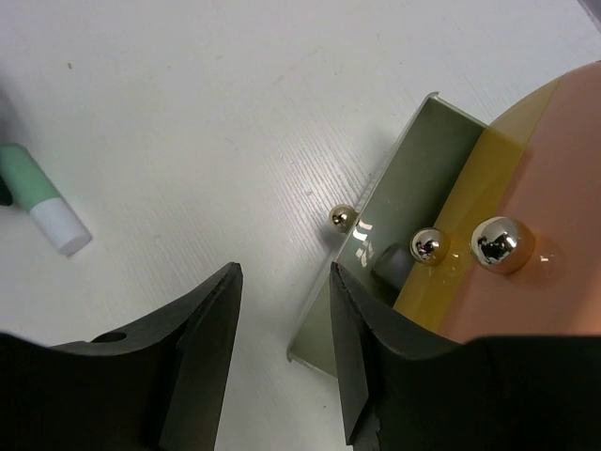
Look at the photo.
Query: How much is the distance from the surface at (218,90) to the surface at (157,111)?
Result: 2.5 in
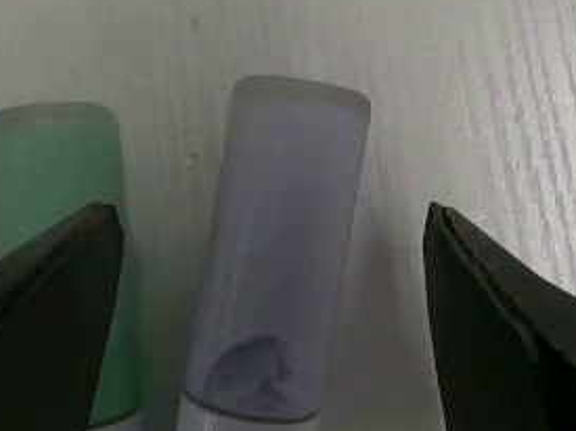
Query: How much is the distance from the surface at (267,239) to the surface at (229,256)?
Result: 0.3 in
